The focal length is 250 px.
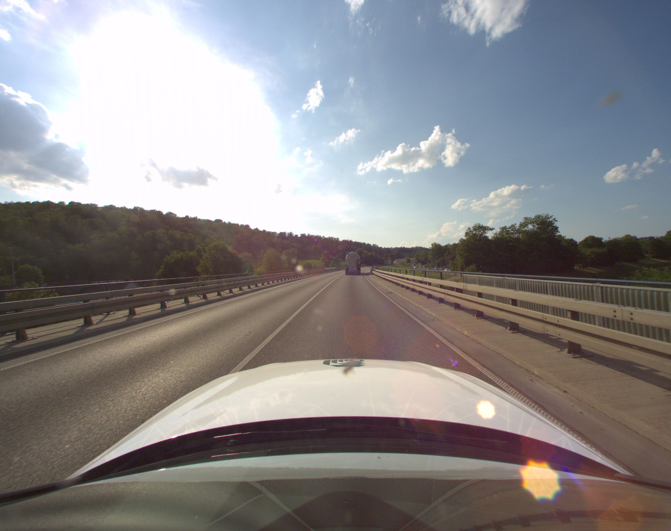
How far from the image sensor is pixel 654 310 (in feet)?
8.89

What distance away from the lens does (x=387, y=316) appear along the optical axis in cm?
683

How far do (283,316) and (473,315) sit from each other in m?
4.93

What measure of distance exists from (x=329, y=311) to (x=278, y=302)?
2887mm

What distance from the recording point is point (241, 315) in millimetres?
7361

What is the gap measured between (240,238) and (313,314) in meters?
75.3

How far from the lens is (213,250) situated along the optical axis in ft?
168

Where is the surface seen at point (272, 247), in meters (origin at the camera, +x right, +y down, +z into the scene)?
(-21.63, -5.25, 79.87)

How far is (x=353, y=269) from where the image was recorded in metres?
40.7

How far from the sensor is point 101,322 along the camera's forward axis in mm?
6193

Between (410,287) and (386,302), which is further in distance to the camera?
(410,287)

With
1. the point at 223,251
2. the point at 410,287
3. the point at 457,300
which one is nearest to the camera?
the point at 457,300

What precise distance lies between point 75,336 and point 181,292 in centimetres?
471

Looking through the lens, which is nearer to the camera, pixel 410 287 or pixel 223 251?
pixel 410 287

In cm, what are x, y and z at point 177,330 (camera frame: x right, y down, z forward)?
(-364, 146, 562)

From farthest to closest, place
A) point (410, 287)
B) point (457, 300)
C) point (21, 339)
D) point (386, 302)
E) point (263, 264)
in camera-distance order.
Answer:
point (263, 264) → point (410, 287) → point (386, 302) → point (457, 300) → point (21, 339)

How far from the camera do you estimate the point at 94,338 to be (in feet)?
16.4

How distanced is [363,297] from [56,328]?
8986mm

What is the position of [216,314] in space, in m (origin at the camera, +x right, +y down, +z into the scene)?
(-3.68, 1.47, 7.48)

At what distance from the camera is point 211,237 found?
228 ft

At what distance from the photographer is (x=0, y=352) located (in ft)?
14.0

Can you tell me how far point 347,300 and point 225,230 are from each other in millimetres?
70942
